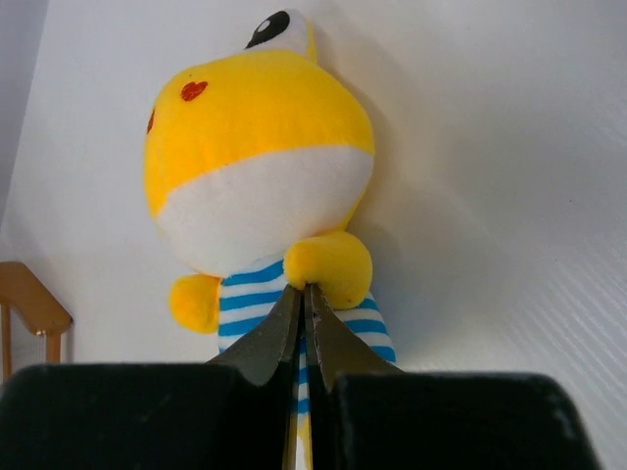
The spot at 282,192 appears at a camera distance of 5.7 in.
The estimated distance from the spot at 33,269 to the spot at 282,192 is 20.9 in.
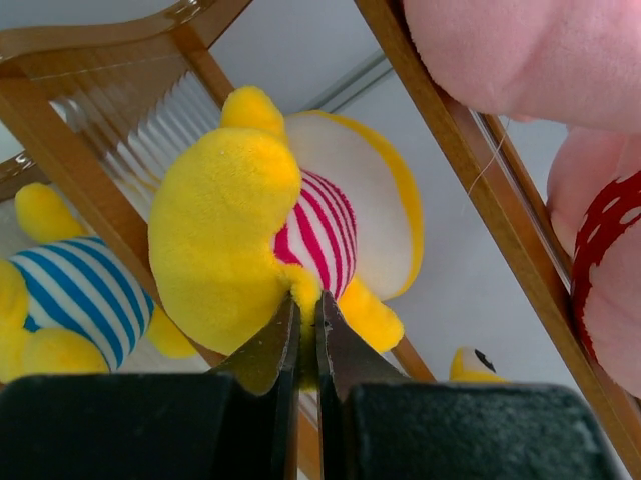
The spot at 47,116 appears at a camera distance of 6.5 in.
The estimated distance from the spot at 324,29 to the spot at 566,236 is 15.0 in.
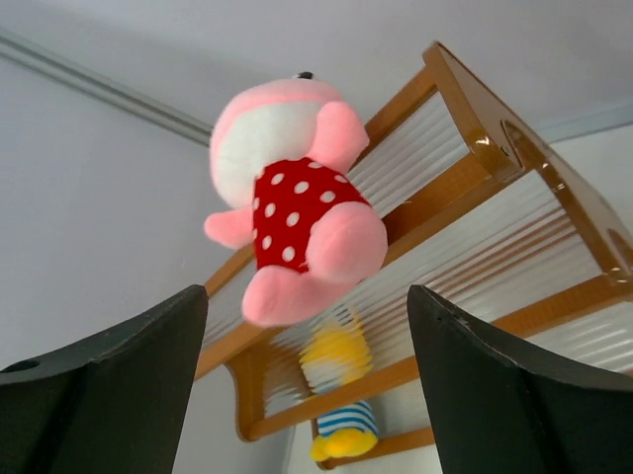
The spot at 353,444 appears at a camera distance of 18.9 in.
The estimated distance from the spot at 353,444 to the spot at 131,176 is 20.8 in.
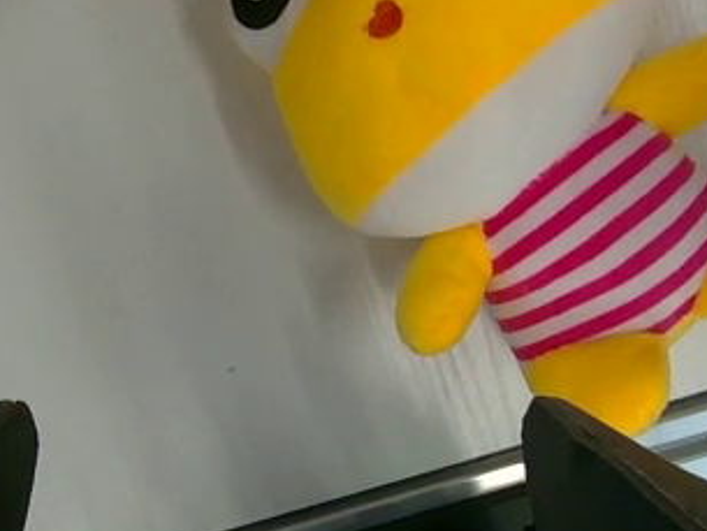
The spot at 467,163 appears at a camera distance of 10.9 in.
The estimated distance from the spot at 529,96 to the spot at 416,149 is 1.4 in.
